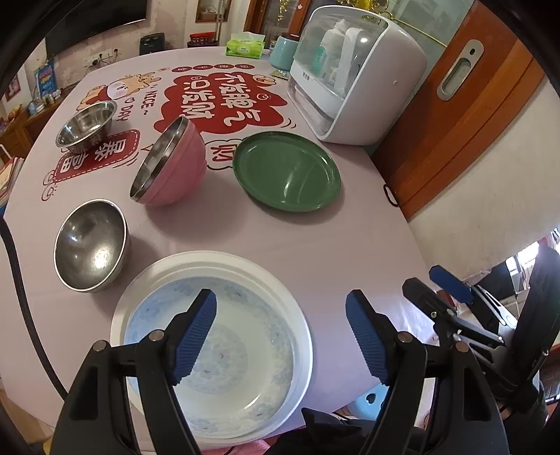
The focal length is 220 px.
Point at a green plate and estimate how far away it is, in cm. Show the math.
Pixel: (287, 171)
Opposite edges: (232, 157), (341, 186)
Size in the image = √((341 − 232)² + (186 − 157)²) = 113 px
Real size ≈ 17.5 cm
Distance from the camera = focal length × real size ÷ size in the image = 220 × 17.5 ÷ 113 = 34.1 cm
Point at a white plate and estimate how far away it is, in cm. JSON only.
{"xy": [297, 315], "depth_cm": 22.9}
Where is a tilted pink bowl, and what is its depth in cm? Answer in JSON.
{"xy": [171, 164], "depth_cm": 18.9}
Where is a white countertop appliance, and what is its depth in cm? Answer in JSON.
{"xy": [350, 80], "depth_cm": 27.1}
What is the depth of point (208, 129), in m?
0.351
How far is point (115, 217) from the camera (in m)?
0.191
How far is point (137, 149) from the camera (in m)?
0.297
